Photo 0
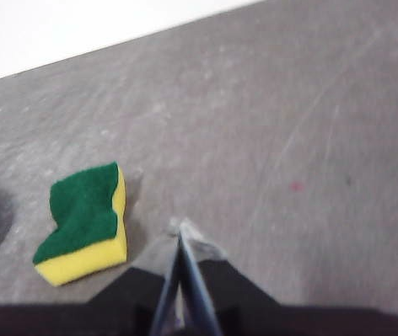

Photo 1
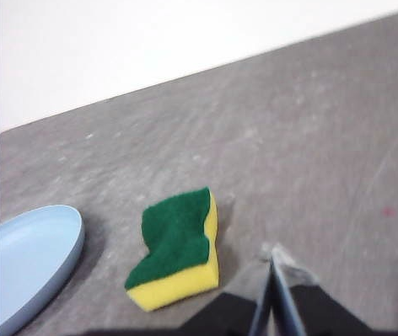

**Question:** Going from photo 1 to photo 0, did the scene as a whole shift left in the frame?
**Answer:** yes

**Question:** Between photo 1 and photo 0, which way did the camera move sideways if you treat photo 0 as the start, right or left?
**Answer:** left

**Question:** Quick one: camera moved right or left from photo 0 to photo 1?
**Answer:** left

